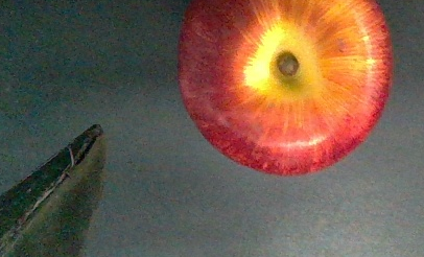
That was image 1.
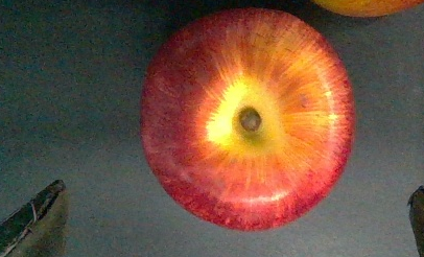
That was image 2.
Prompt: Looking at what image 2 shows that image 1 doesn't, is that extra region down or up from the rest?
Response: up

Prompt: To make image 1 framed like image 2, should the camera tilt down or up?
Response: up

